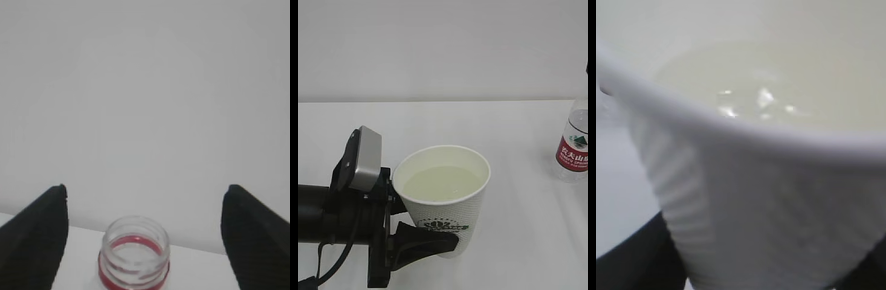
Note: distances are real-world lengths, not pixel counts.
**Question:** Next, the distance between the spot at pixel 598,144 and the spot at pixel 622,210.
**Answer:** 0.096 m

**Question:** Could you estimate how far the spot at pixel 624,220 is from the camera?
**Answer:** 0.259 m

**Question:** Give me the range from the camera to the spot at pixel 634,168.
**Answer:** 0.302 m

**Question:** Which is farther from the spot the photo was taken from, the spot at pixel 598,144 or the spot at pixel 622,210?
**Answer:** the spot at pixel 598,144

